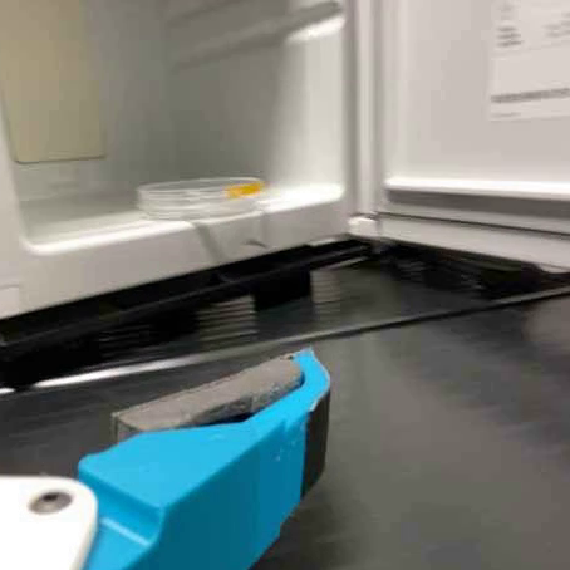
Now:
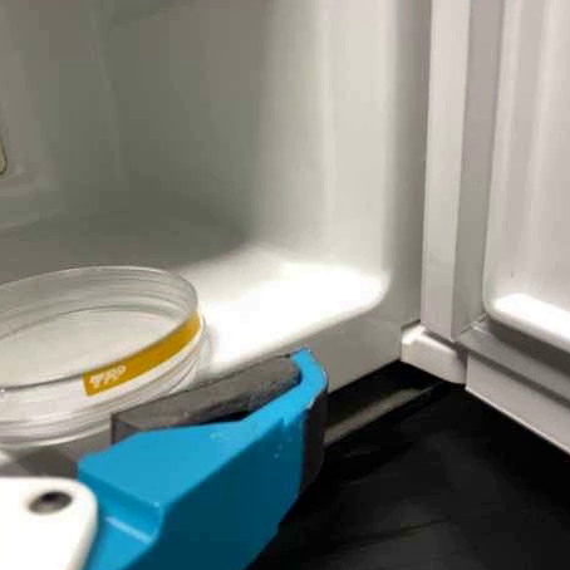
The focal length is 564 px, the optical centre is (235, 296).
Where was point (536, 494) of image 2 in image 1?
[413, 282]
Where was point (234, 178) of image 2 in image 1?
[258, 150]
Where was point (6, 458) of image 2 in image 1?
[190, 225]
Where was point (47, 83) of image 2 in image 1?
[133, 101]
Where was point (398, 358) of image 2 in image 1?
[347, 232]
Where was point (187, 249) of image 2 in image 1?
hidden
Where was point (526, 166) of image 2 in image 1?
[397, 120]
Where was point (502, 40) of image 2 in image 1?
[385, 70]
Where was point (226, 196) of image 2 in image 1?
[252, 162]
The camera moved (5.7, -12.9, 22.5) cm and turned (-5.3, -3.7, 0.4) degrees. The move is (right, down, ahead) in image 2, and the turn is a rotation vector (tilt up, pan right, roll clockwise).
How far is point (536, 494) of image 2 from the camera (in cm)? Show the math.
Same point in image 1: (413, 282)
Lens distortion: small
Corrected for the turn = (413, 282) rotated by (5.3, 3.7, -0.4) degrees = (455, 227)
Shift in y = 227 - 494 = -267 px
Pixels from centre = 227 - 296 = -69 px
Depth = (focal length · move down - pixels from centre · move ahead) / shift = (564 · (-12.9) - (-69) · 22.5) / (-267) = (-7275.6 - (-1552.5)) / (-267) = -5723.1 / (-267) = 21.4 cm
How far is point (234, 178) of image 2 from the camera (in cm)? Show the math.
Same point in image 1: (258, 150)
Lens distortion: small
Corrected for the turn = (258, 150) rotated by (5.3, 3.7, -0.4) degrees = (295, 92)
Shift in y = 92 - 178 = -86 px
Pixels from centre = 92 - 296 = -204 px
Depth = (focal length · move down - pixels from centre · move ahead) / shift = (564 · (-12.9) - (-204) · 22.5) / (-86) = (-7275.6 - (-4590)) / (-86) = -2685.6 / (-86) = 31.2 cm
